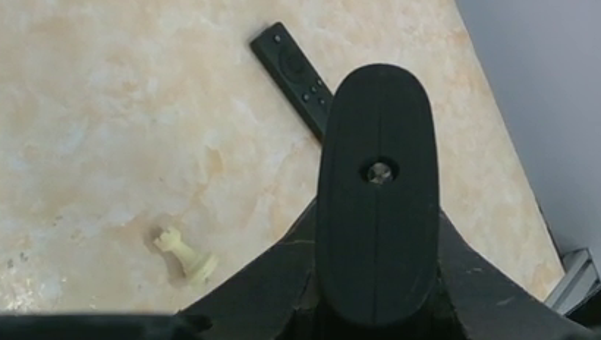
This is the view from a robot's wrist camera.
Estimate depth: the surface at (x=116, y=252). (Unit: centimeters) The depth is 38.7 cm.
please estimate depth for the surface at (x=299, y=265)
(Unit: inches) Looks like 3.6 in.
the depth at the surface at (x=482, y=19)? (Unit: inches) About 31.2 in.
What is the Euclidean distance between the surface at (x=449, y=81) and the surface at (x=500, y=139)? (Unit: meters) The distance is about 0.104 m.
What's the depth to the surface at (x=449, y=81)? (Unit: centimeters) Maybe 68.9 cm.
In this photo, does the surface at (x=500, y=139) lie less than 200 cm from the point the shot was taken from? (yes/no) yes
